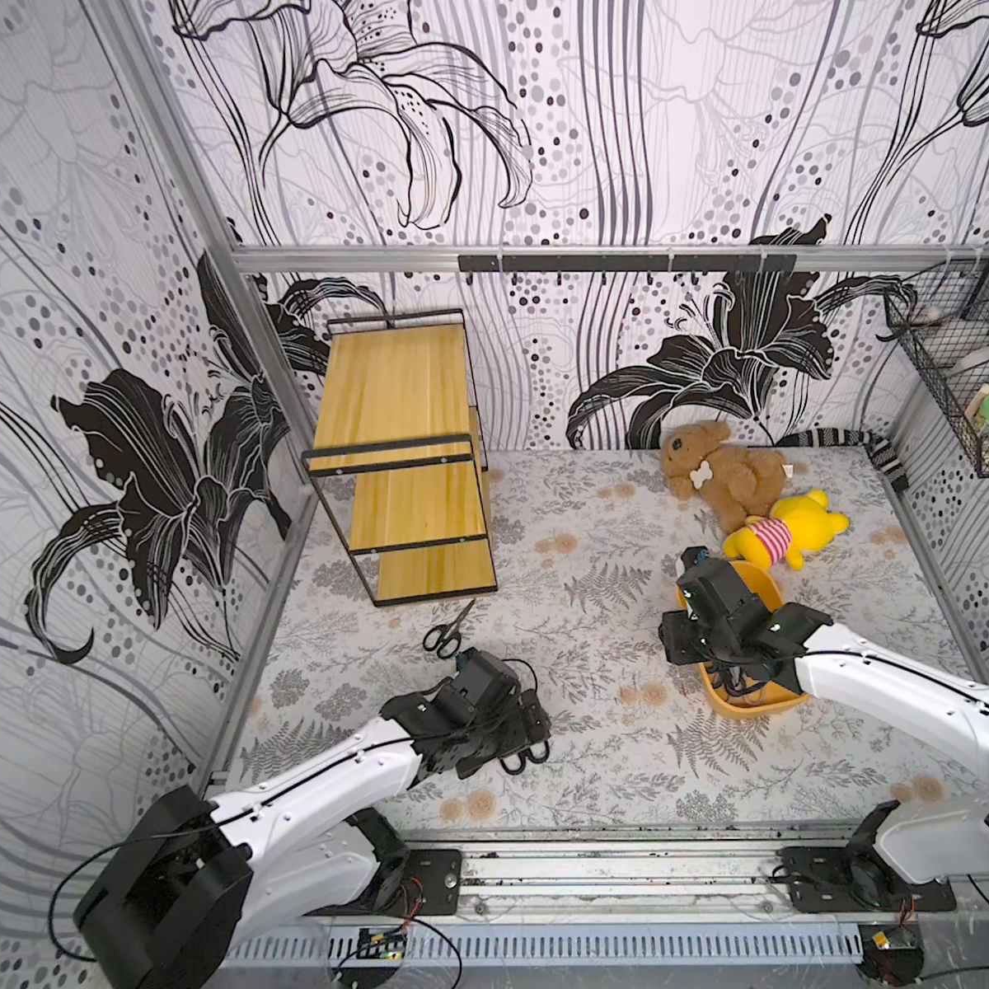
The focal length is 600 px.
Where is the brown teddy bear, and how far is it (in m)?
(738, 485), 1.034 m
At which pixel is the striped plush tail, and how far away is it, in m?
(884, 457), 1.233 m
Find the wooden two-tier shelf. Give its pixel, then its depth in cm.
(405, 487), 94.9 cm
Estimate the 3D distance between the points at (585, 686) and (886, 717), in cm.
47.9
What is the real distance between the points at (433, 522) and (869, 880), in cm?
70.3
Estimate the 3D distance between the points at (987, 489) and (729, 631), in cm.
64.9
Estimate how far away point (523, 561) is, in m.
1.067
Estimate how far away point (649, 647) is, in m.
0.966
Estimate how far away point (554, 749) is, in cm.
86.2
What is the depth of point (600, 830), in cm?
81.7
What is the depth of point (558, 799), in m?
0.820
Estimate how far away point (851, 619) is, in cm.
99.4
